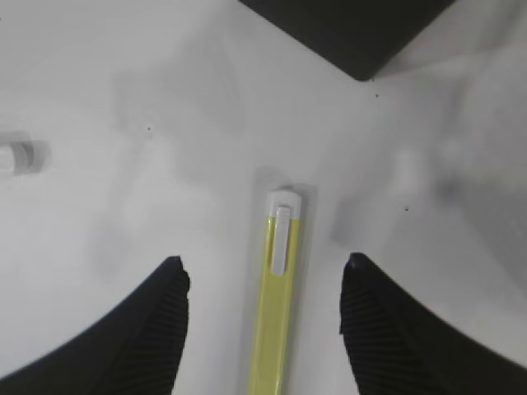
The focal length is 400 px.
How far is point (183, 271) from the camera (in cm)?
10.9
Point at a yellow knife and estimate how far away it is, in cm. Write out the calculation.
Pixel: (276, 328)
Endpoints: (257, 291), (292, 294)
Size in pixels = sqrt((292 - 257)**2 + (294 - 291)**2) = 35 px
True size ~ 1.5 cm
Depth = focal length * true size / size in pixels = 400 * 1.5 / 35 = 17.1 cm
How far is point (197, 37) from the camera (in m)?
0.186
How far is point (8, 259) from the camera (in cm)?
19.7
